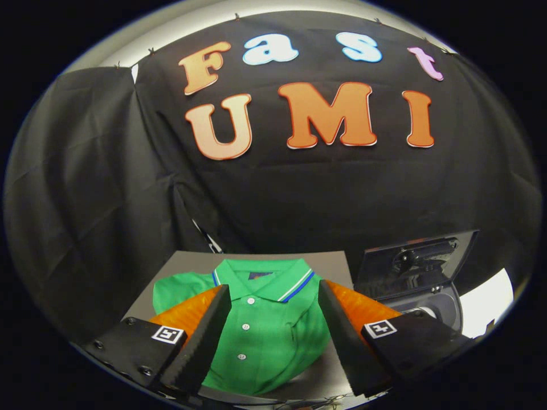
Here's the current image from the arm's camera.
**Question:** In this picture, how far from the camera is the point at x=146, y=129? Tell me briefly.
**Answer:** 60.4 cm.

**Question:** The point at x=245, y=121 — depth? Tell me briefly.
**Answer:** I'd say 64.9 cm.

**Question:** What depth does the camera see the point at x=126, y=138 at? Tell me briefly.
**Answer:** Approximately 52.2 cm.

